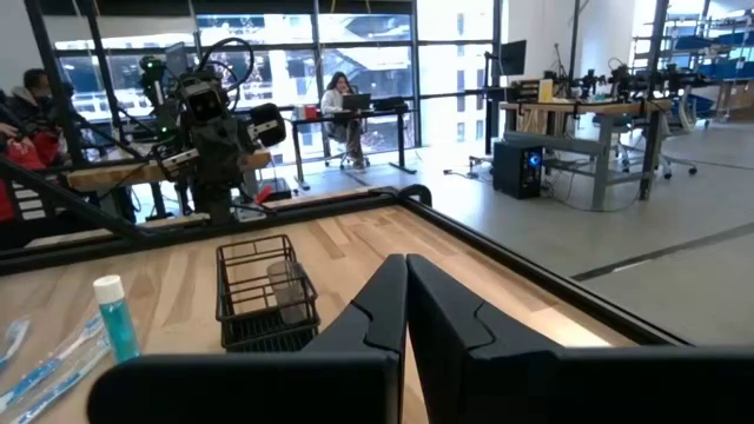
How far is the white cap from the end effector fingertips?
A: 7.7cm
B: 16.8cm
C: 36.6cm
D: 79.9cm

C

